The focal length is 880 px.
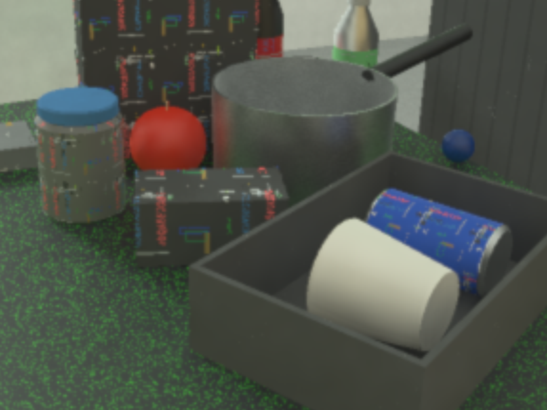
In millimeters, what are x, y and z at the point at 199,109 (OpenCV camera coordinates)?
(-87, -112, 1035)

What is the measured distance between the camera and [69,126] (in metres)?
0.835

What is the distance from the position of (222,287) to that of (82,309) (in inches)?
6.14

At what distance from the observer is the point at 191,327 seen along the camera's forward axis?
0.688m

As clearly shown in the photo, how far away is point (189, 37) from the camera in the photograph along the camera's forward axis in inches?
39.10

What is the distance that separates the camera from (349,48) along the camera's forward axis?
3.652 ft

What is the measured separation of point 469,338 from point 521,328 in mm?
123

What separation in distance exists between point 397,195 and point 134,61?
35.7cm

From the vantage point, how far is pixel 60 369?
673 mm

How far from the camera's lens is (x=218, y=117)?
91.4 cm

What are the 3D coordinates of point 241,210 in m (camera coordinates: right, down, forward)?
(-0.029, 0.005, 0.797)

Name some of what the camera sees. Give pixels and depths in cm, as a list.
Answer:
- jar [81, 155]: 84.3 cm
- can [446, 237]: 75.7 cm
- cup [382, 288]: 65.5 cm
- box [201, 210]: 79.2 cm

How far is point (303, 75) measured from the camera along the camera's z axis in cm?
103.6

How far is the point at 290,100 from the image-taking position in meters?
1.048
